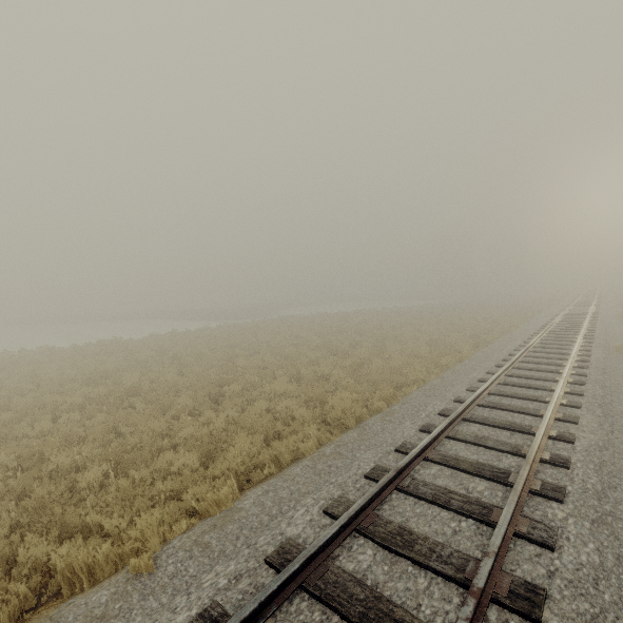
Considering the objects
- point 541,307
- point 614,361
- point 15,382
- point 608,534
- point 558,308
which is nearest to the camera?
point 608,534

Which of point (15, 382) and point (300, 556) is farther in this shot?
point (15, 382)

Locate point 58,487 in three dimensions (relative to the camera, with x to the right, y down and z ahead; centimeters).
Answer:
(-435, 304, 564)

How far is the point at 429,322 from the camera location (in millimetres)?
27372

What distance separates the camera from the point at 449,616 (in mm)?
3158

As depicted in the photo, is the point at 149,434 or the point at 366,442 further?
the point at 149,434

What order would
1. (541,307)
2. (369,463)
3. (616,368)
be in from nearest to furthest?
(369,463)
(616,368)
(541,307)

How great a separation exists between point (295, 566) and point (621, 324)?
2707 centimetres

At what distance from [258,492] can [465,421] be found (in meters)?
4.78

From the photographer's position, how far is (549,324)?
20265mm

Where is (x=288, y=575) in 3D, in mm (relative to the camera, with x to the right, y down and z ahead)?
(-240, 2695, 3391)

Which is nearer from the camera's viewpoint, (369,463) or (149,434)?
(369,463)

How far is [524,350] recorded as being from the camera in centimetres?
1346

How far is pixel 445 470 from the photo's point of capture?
221 inches

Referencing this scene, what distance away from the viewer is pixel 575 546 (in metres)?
3.95

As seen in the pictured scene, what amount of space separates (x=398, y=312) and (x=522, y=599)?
34884mm

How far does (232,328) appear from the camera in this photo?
29890mm

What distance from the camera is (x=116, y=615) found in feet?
11.2

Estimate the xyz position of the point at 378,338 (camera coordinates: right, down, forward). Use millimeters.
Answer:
(4010, 1690, 20268)

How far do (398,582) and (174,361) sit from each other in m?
15.7
